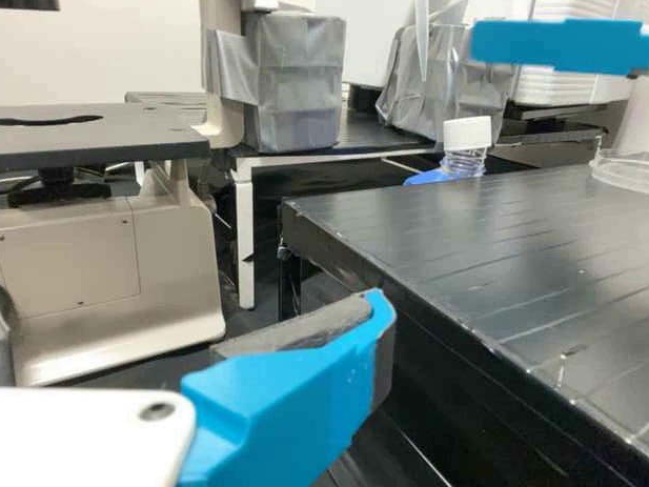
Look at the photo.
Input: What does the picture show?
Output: A gripper with blue fingers is beside a black-covered table, with other tables and grey-wrapped objects in the background.
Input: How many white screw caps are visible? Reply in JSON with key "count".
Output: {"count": 1}
Input: I want to know how far pixel (511,180) is from the white cap at (467,133).
Output: 5.3 centimetres.
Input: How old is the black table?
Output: The photo can't show how old the table is.
Input: From the camera's viewpoint, is pixel (425,336) closer in than the white cap at (467,133)? (yes/no)
Output: Yes.
